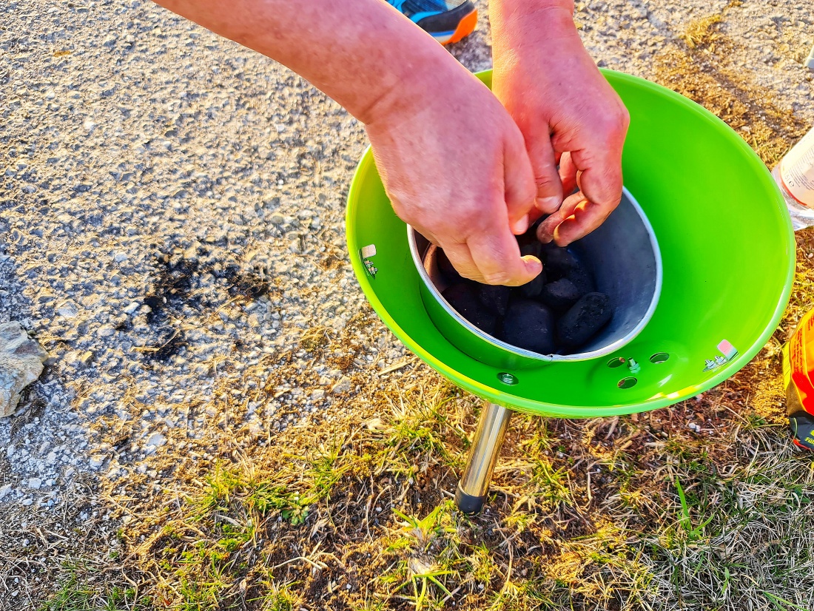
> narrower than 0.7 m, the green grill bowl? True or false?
true
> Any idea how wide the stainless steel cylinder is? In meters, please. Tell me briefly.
The stainless steel cylinder: about 0.022 m.
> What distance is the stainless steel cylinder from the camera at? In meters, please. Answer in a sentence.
The stainless steel cylinder sits about 0.553 m away.
